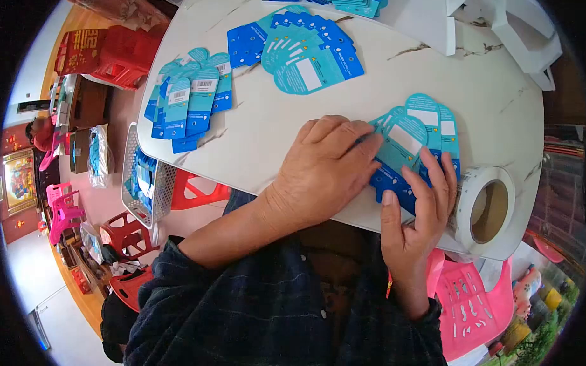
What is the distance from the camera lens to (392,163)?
0.661 ft

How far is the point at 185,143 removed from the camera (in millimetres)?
246

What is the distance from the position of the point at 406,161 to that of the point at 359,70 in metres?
0.122

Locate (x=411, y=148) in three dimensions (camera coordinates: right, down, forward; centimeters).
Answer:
(13.6, -4.0, 19.3)

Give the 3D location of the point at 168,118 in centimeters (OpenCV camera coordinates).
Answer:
(-18.6, -9.6, 23.8)

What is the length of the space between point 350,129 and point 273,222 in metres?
0.119

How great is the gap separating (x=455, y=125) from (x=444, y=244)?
169mm

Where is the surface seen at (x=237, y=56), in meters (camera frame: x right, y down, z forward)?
(-0.075, -0.170, 0.215)

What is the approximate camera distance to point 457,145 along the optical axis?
169 millimetres

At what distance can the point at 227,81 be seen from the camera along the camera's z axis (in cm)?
22.7

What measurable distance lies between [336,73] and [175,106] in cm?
22.5

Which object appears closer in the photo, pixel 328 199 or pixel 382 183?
pixel 328 199

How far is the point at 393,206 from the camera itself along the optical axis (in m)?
0.179

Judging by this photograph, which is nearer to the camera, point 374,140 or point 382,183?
point 374,140

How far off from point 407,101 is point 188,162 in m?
0.306

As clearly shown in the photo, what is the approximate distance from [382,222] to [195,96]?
0.285 meters

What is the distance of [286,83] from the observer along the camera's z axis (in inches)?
8.40

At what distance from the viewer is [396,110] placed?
196 mm

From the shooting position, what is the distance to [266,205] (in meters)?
0.204

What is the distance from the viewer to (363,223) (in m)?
0.223
